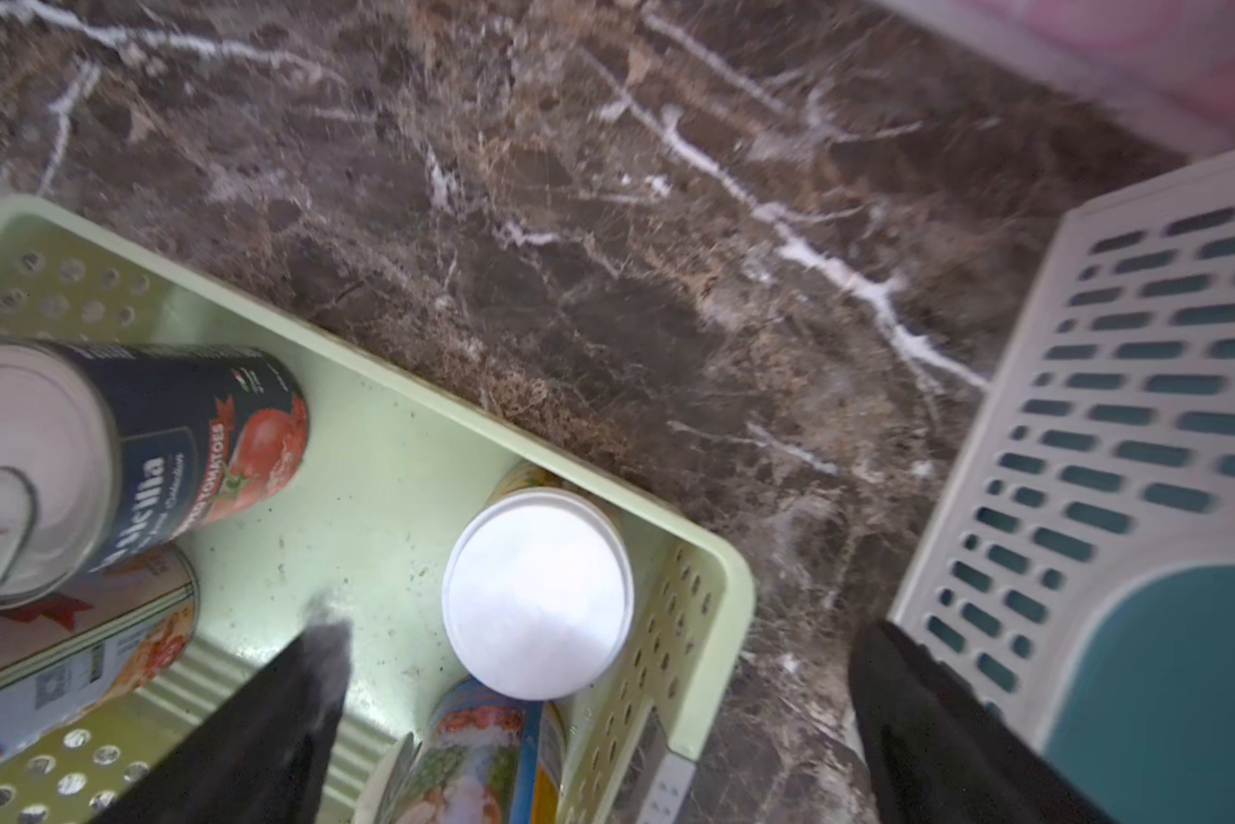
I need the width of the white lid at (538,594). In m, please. 0.067 m
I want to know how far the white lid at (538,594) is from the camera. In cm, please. 19.7 cm
